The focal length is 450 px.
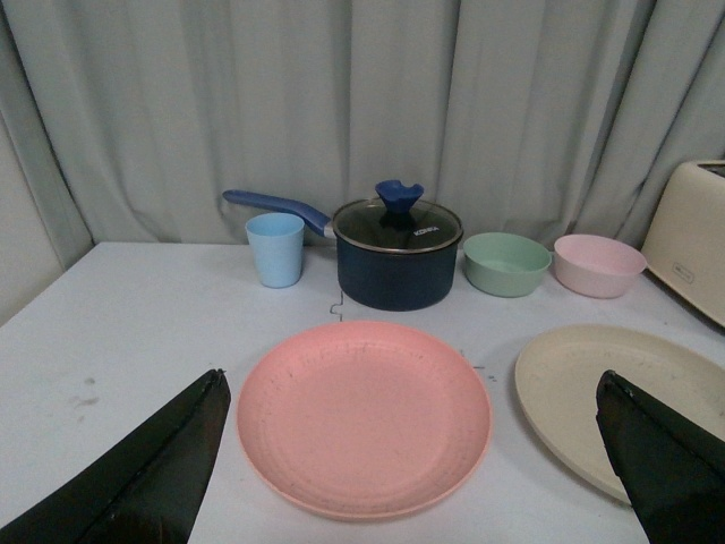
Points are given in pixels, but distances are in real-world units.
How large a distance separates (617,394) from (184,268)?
2.155 ft

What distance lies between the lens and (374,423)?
421 millimetres

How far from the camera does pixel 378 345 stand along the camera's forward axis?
50.5 centimetres

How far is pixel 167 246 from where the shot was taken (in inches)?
28.48

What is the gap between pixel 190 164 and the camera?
0.616 metres

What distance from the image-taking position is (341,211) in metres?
0.603

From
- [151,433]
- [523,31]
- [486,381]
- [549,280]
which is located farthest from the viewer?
[549,280]

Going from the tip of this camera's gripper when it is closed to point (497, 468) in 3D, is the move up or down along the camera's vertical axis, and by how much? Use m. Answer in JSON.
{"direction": "down", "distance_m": 0.139}

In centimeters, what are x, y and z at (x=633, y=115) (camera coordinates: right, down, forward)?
(35.2, -21.2, 58.0)

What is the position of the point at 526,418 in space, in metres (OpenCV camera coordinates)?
(0.157, 0.133, 0.429)

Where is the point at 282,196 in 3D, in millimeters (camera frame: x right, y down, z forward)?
(-114, -118, 649)

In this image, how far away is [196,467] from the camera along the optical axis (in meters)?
0.086

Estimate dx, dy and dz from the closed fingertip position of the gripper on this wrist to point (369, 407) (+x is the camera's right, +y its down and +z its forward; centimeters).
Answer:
(-0.1, 10.3, 33.6)

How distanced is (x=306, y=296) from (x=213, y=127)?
0.255 meters

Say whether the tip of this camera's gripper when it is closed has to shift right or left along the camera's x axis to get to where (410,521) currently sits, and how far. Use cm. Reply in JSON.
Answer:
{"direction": "right", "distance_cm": 2.8}

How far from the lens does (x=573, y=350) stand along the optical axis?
1.600 ft

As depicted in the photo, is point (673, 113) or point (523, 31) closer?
point (523, 31)

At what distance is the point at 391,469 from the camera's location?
0.378m

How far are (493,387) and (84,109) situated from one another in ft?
1.968

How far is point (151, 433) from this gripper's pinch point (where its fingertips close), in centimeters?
5.2

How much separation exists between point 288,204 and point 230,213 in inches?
4.18

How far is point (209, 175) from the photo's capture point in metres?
0.627

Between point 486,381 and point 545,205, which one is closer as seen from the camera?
point 486,381

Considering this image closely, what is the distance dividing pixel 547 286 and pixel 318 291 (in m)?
0.325

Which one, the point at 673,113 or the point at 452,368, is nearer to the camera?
the point at 452,368

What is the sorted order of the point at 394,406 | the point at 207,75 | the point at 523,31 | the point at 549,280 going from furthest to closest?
the point at 549,280 > the point at 207,75 > the point at 523,31 > the point at 394,406

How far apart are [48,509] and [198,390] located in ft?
0.101
